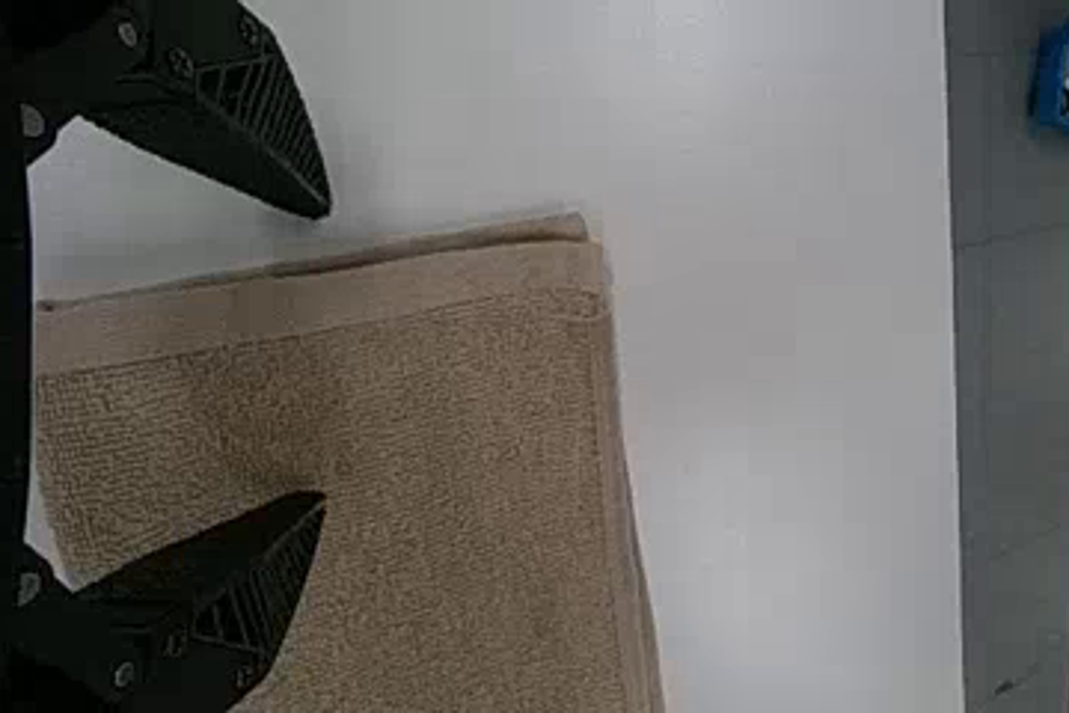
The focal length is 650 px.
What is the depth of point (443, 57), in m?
0.193
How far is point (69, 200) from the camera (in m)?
0.162
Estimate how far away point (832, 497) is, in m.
0.282
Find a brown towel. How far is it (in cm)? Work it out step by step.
Pixel: (387, 378)
Opposite edges: (56, 535), (622, 463)
Apparent size = √((622 - 56)² + (535 - 463)²) = 571 px
True size ≈ 16.9 cm
Depth = focal length × true size / apparent size = 650 × 16.9 / 571 = 19.2 cm
